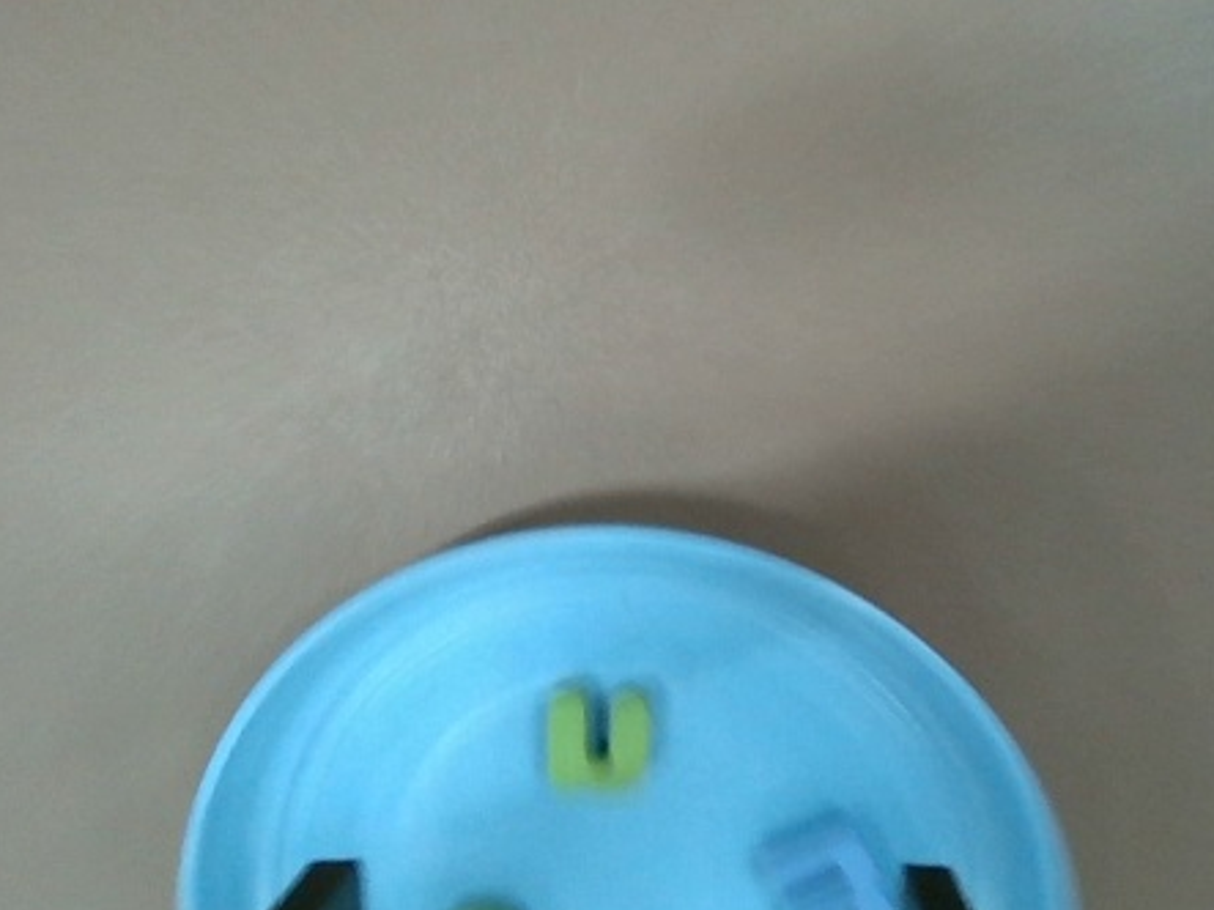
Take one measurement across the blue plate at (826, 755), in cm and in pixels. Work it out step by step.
Real span ≈ 19.4 cm
Opposite edges: (184, 853), (1064, 853)
Span in pixels = 1064 − 184 = 880 px
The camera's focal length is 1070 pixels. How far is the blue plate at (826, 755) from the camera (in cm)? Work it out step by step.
Distance = focal length × real span ÷ span in pixels = 1070 × 19.4 ÷ 880 = 23.6 cm
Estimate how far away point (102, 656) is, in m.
0.26
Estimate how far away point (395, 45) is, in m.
0.22
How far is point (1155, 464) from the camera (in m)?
0.24
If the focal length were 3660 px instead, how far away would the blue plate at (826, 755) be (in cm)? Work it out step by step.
Distance = focal length × real span ÷ span in pixels = 3660 × 19.4 ÷ 880 = 80.7 cm
